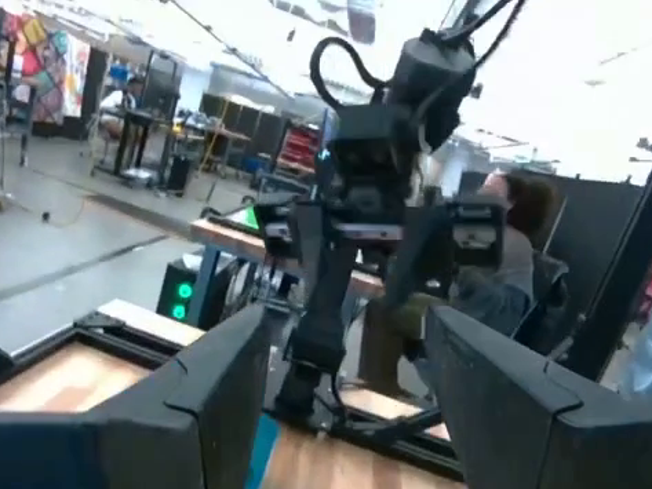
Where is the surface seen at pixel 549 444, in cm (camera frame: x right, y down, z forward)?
(3.1, 2.7, 6.2)

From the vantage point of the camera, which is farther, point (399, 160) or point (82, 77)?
point (82, 77)

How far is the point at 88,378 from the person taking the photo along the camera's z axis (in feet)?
2.037

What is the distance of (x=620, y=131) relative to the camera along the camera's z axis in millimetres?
4564

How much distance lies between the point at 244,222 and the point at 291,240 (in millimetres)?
1638

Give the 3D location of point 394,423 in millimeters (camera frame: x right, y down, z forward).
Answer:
(104, 271, 676)

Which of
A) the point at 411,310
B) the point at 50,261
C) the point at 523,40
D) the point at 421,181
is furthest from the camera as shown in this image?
the point at 523,40

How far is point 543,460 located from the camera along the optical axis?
0.063 meters

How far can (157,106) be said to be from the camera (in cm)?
550.2

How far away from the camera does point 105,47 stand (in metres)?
5.445

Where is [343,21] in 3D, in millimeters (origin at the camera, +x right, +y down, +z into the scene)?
(202, -2551, 5107)

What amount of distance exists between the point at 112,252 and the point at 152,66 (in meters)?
2.998

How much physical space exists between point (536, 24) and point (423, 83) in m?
4.745

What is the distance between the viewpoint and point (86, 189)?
502.8cm

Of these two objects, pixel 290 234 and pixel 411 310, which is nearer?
pixel 290 234

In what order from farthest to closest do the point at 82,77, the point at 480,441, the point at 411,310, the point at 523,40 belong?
the point at 82,77
the point at 523,40
the point at 411,310
the point at 480,441

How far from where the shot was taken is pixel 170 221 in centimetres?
487.2

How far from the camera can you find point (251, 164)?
5.778m

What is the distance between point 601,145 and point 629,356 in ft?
9.121

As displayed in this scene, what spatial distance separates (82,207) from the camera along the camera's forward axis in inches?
171.68

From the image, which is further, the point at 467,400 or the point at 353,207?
the point at 353,207

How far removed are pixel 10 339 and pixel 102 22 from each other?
4.760 meters

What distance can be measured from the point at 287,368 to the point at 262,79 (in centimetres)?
531.5
